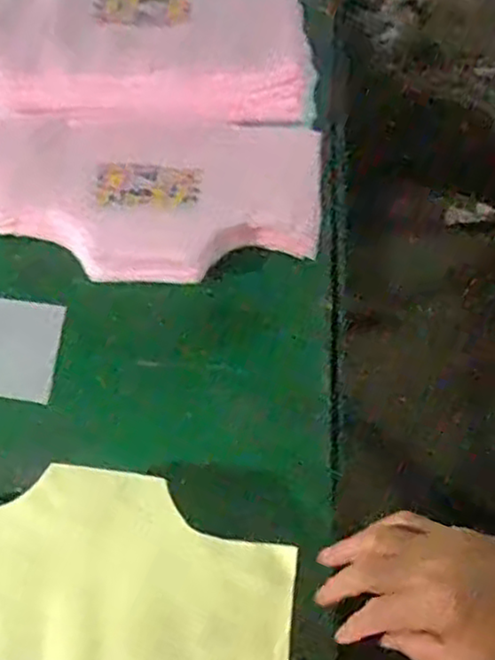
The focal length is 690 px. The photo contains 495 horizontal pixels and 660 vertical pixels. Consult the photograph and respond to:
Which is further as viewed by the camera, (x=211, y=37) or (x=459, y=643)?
(x=211, y=37)

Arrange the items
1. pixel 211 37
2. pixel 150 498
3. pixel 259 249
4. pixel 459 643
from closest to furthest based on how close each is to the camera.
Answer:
pixel 459 643
pixel 150 498
pixel 259 249
pixel 211 37

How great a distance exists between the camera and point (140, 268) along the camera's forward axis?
2.255ft

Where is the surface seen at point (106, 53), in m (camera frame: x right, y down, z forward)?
(-0.147, -0.271, 0.782)

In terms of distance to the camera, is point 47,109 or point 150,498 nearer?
point 150,498

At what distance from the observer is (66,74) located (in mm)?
769

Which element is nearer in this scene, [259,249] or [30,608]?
[30,608]

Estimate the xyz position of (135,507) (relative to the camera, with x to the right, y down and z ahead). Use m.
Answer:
(-0.085, 0.134, 0.500)

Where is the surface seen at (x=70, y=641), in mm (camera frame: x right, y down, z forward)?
(-123, 215, 438)

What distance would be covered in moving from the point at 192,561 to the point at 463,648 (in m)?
0.197

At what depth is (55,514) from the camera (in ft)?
1.611

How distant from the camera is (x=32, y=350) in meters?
0.645

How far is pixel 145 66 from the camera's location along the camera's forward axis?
77.3cm

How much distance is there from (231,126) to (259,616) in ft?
1.656

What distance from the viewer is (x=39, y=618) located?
1.456ft

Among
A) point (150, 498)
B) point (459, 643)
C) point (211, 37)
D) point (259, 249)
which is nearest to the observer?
point (459, 643)

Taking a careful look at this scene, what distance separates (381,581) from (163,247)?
1.267 ft

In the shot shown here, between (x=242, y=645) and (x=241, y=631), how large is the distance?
0.010 meters

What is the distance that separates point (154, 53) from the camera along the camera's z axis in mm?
777

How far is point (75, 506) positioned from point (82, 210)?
316 millimetres

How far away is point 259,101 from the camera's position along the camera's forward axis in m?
0.780

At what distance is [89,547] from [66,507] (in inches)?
1.45

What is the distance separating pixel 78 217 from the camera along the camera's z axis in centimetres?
69.3
